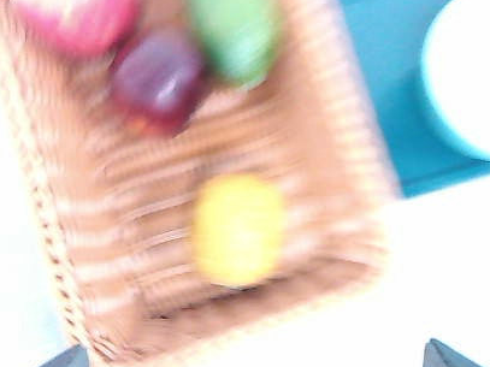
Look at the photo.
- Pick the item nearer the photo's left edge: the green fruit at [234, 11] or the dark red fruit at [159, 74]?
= the dark red fruit
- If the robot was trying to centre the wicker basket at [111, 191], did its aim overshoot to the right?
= yes
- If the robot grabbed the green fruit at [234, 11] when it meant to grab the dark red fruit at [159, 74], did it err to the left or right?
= right
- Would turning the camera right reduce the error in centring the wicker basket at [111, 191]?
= no
